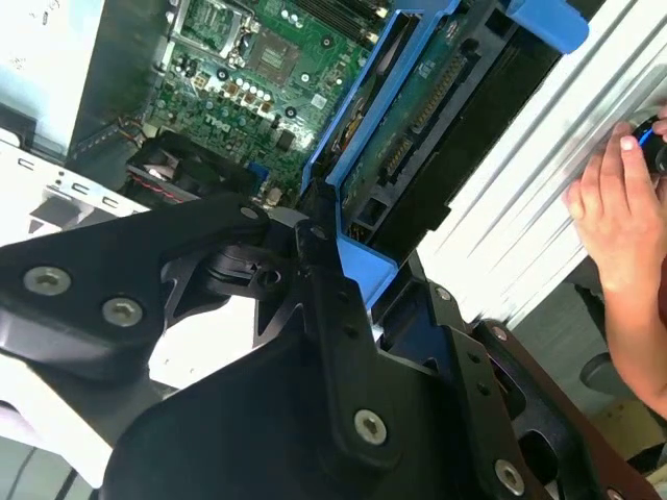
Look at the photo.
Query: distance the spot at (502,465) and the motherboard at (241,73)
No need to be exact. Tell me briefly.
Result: Estimated: 407 mm.
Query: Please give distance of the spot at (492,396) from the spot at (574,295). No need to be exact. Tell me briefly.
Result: They're about 1740 mm apart.
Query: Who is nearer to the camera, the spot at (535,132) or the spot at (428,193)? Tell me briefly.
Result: The spot at (428,193) is nearer the lens.
